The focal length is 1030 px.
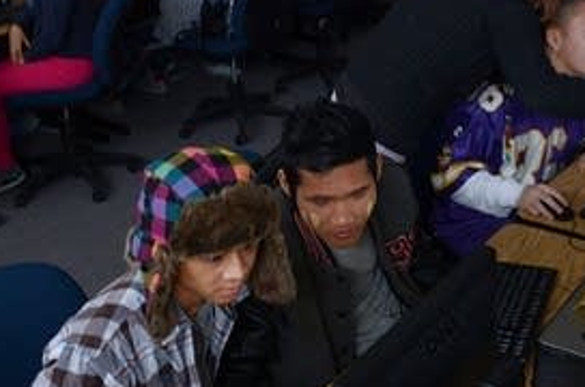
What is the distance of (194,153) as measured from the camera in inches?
78.2

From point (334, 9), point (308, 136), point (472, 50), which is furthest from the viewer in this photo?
point (334, 9)

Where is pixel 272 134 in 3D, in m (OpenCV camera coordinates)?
(-0.09, -0.28, 4.84)

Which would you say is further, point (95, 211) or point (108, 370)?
point (95, 211)

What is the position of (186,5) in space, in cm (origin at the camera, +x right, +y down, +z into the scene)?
(-48, -85, 470)

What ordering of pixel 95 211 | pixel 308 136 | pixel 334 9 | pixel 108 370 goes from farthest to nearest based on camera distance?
pixel 334 9, pixel 95 211, pixel 308 136, pixel 108 370

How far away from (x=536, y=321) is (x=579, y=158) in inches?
34.7

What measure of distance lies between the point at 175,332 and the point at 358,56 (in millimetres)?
1243

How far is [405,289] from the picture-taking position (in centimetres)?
190

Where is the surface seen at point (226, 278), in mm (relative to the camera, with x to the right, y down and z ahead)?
(-95, 124, 1506)

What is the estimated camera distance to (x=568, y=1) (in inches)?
99.5

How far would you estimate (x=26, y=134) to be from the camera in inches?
189

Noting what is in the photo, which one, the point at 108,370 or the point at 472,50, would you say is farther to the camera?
the point at 472,50

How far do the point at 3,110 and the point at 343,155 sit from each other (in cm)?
283

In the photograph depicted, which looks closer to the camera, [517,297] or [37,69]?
[517,297]

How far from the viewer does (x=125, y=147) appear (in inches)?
186

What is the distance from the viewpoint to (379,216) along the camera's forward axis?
1.96 metres

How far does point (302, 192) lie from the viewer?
5.70 ft

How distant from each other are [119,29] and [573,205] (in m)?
2.35

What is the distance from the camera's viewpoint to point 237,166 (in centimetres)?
198

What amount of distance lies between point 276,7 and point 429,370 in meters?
3.82

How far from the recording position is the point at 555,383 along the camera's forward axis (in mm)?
1662

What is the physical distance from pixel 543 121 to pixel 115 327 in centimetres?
140
